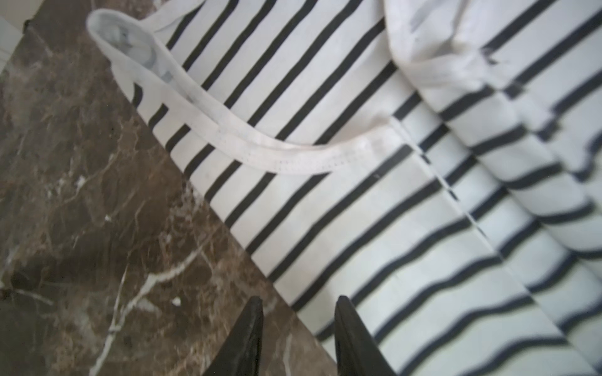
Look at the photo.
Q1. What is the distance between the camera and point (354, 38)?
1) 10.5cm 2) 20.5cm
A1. 1

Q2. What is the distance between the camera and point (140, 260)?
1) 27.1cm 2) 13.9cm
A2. 2

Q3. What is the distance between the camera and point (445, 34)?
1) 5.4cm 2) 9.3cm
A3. 2

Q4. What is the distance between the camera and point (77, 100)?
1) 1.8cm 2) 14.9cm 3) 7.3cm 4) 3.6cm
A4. 2

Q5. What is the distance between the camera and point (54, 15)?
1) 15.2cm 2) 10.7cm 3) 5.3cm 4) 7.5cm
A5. 1

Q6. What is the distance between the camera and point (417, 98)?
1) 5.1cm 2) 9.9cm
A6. 2

